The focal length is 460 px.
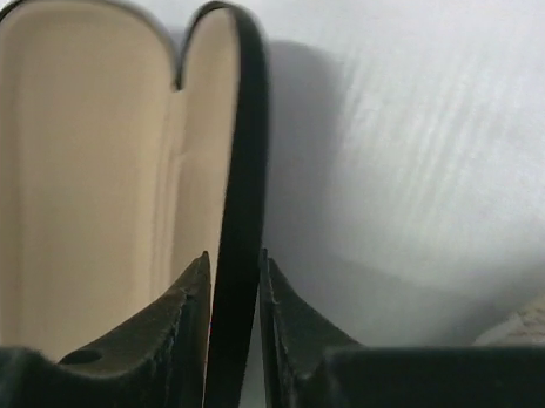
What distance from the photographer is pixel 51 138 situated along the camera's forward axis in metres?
0.17

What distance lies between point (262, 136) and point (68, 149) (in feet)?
0.28

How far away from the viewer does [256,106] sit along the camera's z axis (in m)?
0.13

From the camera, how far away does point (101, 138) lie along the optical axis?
0.17 metres

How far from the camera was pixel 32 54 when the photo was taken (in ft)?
0.53

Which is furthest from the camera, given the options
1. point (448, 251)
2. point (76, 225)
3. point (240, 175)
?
point (76, 225)

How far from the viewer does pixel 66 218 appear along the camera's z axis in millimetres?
174

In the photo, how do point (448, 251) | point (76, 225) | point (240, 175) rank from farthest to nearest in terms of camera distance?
1. point (76, 225)
2. point (448, 251)
3. point (240, 175)

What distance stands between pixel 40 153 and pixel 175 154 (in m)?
0.05

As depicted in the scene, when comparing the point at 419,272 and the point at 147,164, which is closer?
the point at 419,272

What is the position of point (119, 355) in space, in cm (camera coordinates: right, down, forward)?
(-2.5, 2.5, 7.3)

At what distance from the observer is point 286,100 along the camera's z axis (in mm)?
160

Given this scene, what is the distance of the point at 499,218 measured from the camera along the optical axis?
0.14m

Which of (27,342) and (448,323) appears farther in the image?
(27,342)

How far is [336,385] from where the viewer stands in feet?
0.12

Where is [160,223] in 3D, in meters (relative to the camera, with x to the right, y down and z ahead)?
(-0.043, 0.007, 0.176)

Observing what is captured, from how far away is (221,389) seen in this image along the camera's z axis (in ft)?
0.42

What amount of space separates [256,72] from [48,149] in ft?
0.30

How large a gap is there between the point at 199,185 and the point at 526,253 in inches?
4.14

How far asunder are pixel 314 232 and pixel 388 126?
1.72 inches

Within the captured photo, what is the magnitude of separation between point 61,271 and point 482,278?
0.15 metres

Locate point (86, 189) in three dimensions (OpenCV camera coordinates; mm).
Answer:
(-72, -6, 175)

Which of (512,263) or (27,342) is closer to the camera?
(512,263)
